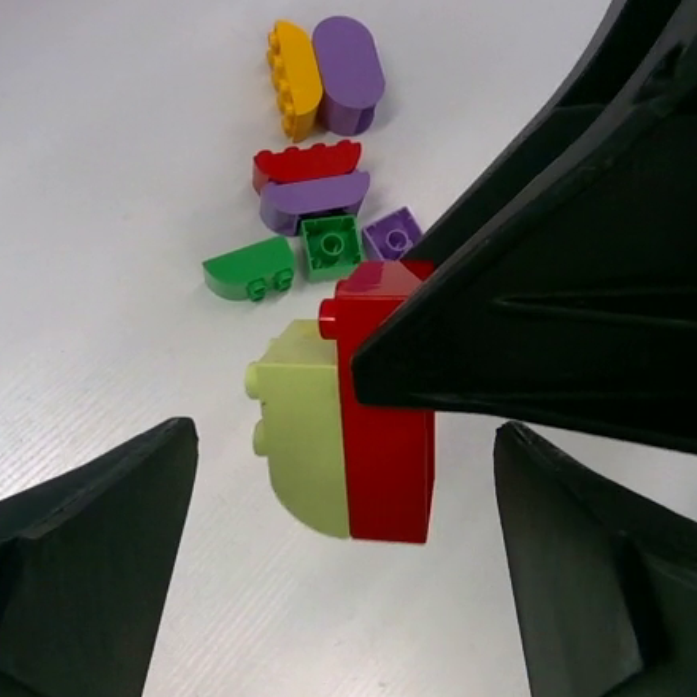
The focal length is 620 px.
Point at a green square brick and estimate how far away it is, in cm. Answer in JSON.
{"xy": [332, 245], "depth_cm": 36.3}
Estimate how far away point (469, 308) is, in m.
0.117
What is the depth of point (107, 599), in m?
0.100
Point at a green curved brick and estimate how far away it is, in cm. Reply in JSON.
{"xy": [259, 269], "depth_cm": 33.3}
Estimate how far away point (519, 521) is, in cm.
12.3
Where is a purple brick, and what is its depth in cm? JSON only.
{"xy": [343, 43], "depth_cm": 37.1}
